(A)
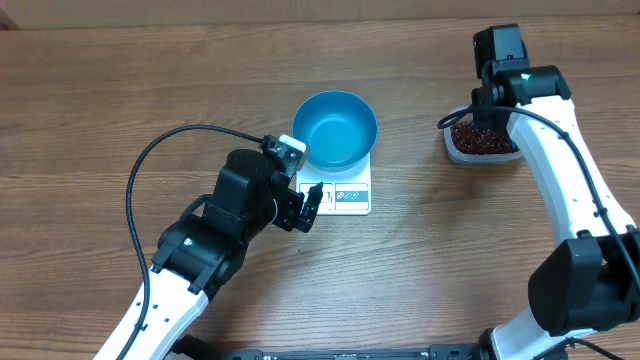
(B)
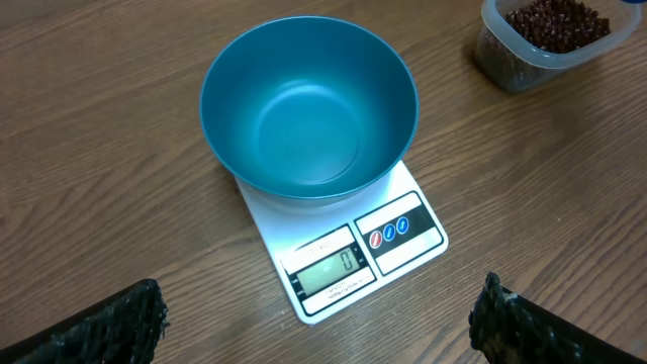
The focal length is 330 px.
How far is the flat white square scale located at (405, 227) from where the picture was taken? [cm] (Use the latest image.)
29.9 cm

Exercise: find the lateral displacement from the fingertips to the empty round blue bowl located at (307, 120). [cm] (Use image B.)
left by 1.6 cm

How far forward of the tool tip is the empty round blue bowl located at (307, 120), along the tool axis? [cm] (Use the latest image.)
23.7 cm

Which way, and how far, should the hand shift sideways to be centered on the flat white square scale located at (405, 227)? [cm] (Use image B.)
right by 7.4 cm

